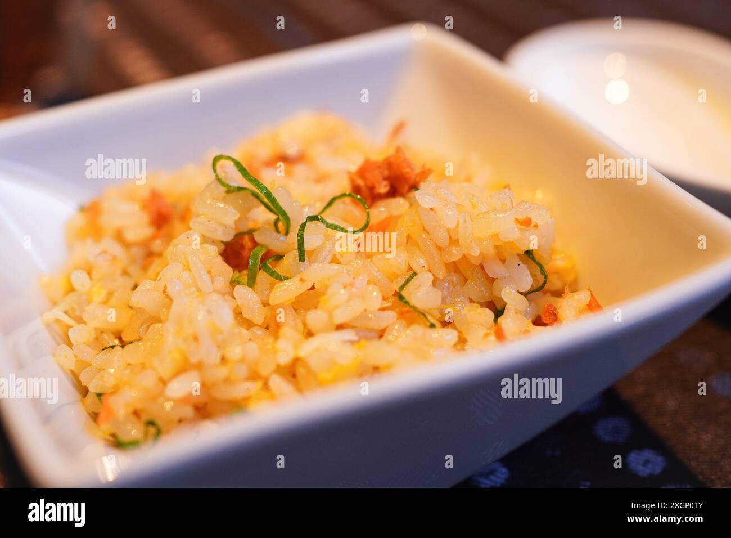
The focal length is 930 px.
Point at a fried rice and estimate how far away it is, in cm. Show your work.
Position in the image: (290, 284)
Edge pixels: (44, 319), (553, 231)
Span in the image = sqrt((553 - 44)**2 + (319 - 231)**2) = 517 px
True span ~ 10.9 cm
Distance = focal length * true span / span in the image = 930 * 10.9 / 517 = 19.6 cm
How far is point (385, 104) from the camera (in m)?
0.28
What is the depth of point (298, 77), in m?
0.26
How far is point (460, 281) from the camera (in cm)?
19.9
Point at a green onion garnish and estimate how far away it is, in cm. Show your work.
Position in the image: (255, 192)
Edge pixels: (214, 156), (290, 222)
Span in the image = sqrt((290 - 214)**2 + (222 - 156)**2) = 101 px
True span ~ 2.2 cm
Distance = focal length * true span / span in the image = 930 * 2.2 / 101 = 20.3 cm
